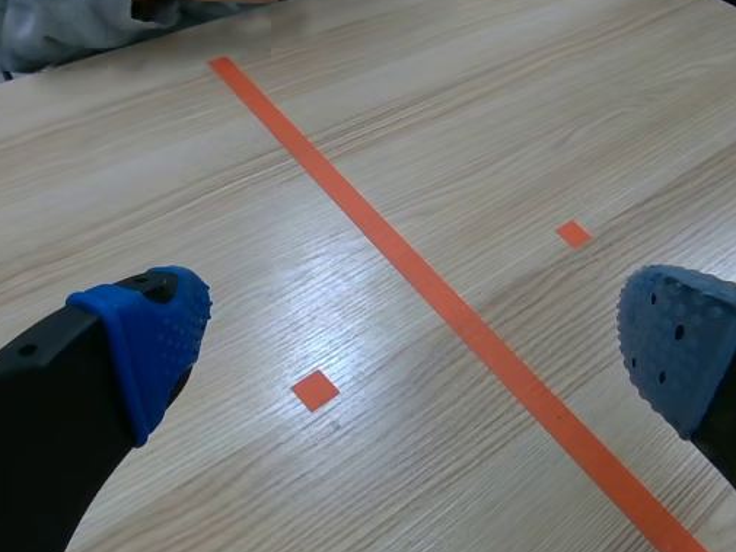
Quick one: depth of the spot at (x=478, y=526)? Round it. 29 cm
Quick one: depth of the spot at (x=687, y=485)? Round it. 30 cm
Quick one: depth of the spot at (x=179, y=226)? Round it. 39 cm
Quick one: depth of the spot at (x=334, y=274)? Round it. 37 cm
